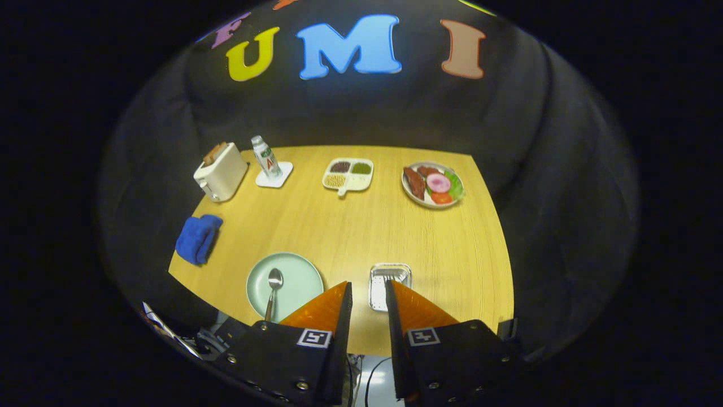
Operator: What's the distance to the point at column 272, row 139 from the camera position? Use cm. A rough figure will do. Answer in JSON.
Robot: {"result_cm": 72}
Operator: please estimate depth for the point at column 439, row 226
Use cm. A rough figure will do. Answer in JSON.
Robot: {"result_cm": 47}
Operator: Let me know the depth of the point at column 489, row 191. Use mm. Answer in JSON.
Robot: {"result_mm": 760}
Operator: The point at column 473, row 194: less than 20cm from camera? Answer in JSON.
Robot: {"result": false}
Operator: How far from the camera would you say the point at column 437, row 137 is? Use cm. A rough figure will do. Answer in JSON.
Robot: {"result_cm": 60}
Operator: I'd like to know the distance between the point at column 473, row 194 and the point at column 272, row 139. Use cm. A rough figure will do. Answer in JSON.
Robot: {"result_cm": 86}
